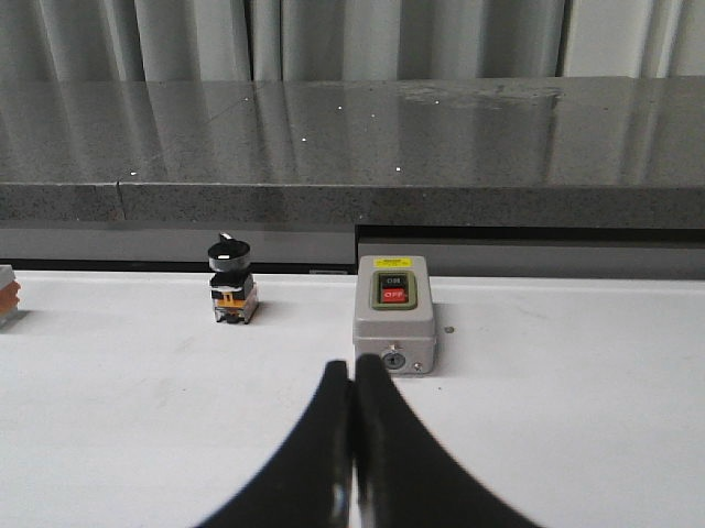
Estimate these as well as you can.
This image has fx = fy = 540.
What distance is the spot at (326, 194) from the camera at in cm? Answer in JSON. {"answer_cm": 49.5}
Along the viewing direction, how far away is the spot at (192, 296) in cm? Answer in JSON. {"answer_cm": 51.0}
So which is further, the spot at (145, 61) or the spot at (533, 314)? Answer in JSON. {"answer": "spot at (145, 61)"}
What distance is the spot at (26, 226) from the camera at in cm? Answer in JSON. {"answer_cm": 54.9}
